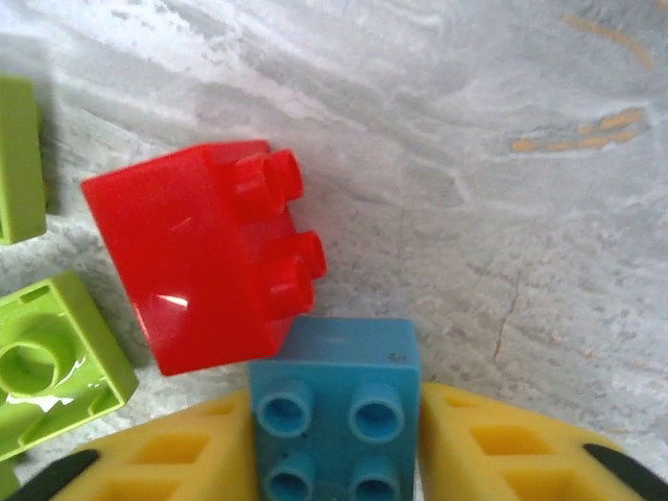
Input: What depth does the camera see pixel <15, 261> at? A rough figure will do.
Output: 96 millimetres
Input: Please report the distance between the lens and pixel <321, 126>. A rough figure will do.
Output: 80 millimetres
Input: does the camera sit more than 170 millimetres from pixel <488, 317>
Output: nope
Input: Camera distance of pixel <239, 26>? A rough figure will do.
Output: 76 millimetres
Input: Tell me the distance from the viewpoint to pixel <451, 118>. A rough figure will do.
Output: 76 millimetres
